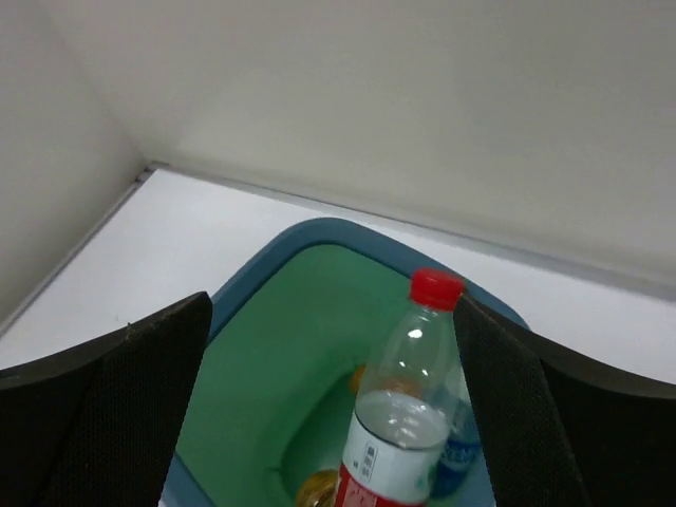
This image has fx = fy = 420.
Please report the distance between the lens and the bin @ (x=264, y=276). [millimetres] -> Around 304 millimetres
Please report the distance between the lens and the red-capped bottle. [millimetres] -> Around 254 millimetres
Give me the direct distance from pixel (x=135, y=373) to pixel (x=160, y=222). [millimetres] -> Around 673 millimetres
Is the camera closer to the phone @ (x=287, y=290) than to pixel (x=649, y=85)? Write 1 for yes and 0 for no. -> No phone in this image
